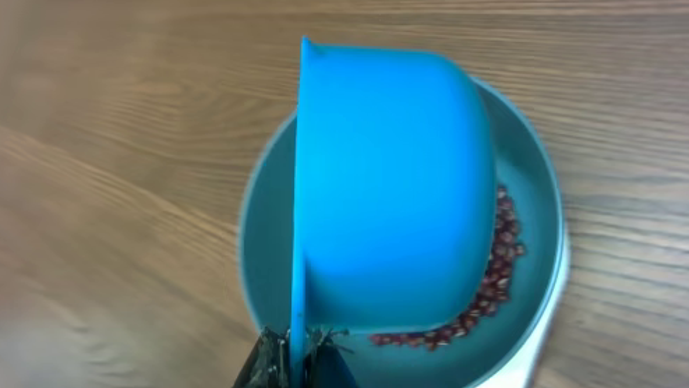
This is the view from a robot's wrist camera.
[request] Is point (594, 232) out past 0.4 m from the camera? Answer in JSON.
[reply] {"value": false}
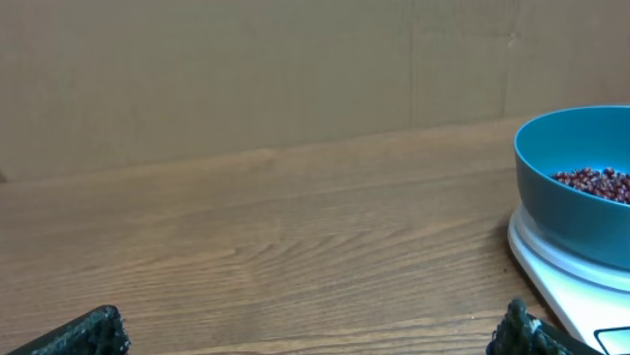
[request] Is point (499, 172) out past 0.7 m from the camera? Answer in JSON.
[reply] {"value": false}
